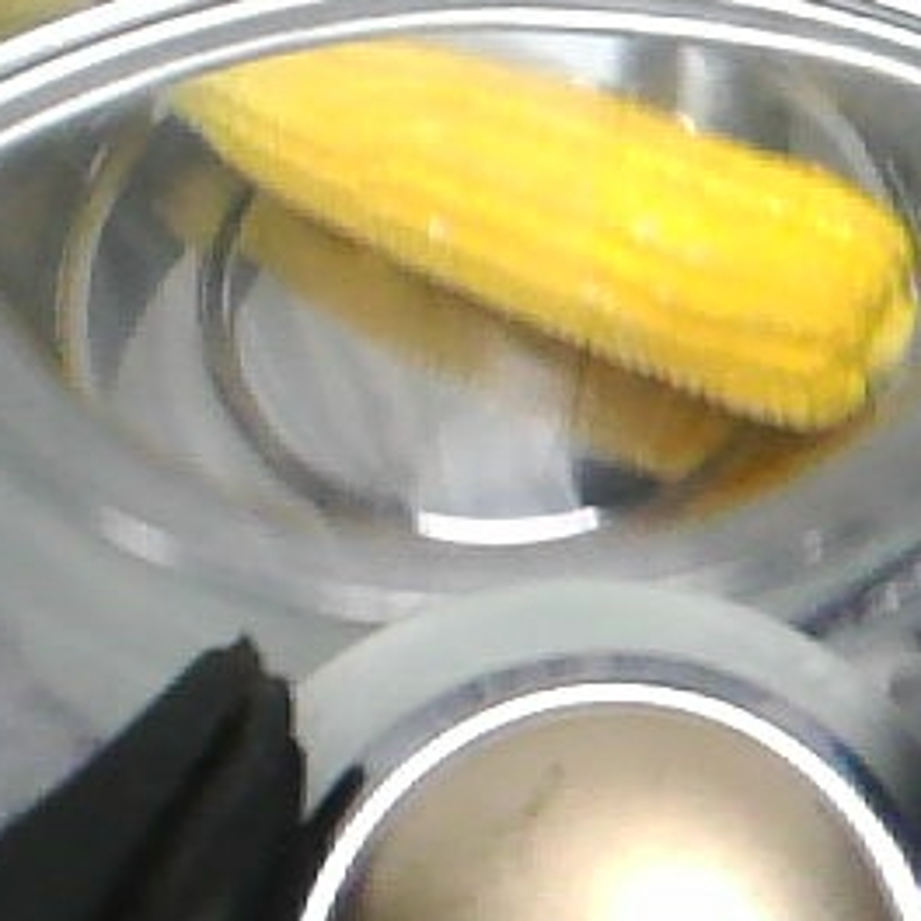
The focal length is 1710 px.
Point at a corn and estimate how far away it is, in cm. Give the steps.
Location: (713, 266)
Endpoints: (503, 312), (594, 93)
Span in the image = √((594 − 503)² + (312 − 93)²) = 237 px
True span ≈ 5.0 cm
Depth = focal length × true span / span in the image = 1710 × 5.0 / 237 = 36.1 cm
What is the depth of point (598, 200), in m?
0.347
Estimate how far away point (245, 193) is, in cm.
39.6
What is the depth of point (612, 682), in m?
0.105
